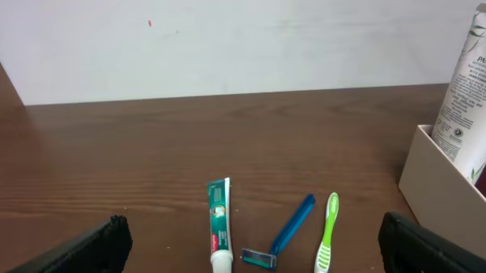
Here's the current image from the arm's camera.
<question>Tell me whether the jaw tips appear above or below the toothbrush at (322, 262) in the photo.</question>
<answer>above</answer>
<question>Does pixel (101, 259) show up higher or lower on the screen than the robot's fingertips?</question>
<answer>lower</answer>
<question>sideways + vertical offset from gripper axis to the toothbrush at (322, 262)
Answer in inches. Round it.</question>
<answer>right by 3 in, then down by 6 in</answer>
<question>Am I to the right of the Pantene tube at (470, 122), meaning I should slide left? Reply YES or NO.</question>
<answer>NO</answer>
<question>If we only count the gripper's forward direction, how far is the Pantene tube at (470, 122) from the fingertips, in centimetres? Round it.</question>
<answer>around 14 cm</answer>
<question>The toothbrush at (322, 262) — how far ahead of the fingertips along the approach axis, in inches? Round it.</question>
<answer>around 4 in</answer>
